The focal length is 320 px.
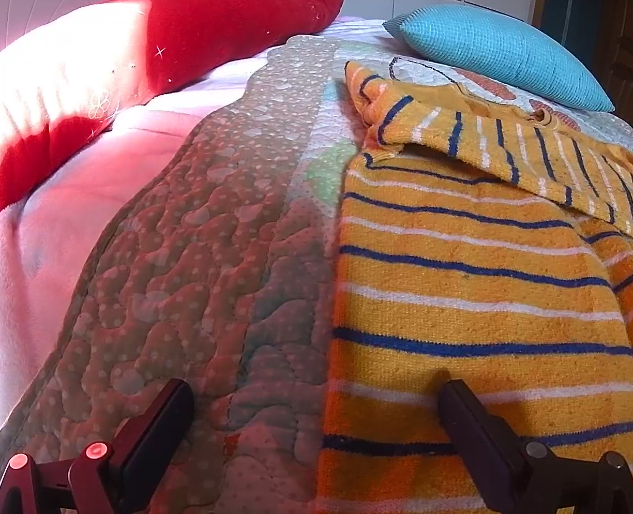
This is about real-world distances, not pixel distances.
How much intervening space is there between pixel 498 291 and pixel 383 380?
0.234ft

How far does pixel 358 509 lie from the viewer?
0.071m

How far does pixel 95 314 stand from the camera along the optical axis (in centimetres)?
12.3

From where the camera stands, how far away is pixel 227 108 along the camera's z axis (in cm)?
26.8

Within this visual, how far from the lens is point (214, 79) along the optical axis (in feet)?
1.337

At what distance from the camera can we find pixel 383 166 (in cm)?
19.9

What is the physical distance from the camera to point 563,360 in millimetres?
101

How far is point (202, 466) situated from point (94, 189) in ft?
0.741

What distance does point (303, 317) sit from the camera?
0.129 m

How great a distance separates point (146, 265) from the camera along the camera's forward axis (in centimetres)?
14.3

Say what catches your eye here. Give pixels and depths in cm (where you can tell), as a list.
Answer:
- bed [35,267]
- quilt [196,277]: 14.0 cm
- red pillow [61,101]
- striped sweater [475,308]: 12.2 cm
- blue cushion [496,50]: 38.4 cm

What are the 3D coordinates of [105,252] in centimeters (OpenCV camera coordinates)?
(-11.5, -0.6, 14.7)

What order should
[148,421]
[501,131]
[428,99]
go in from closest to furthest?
1. [148,421]
2. [501,131]
3. [428,99]

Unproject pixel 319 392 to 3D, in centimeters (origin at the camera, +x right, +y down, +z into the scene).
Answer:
(0.1, 4.8, 10.6)

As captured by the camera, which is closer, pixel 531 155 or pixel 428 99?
pixel 531 155

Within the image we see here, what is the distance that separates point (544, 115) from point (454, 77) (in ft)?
0.460

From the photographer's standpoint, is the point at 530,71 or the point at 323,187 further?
the point at 530,71

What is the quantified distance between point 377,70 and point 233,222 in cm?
34.1
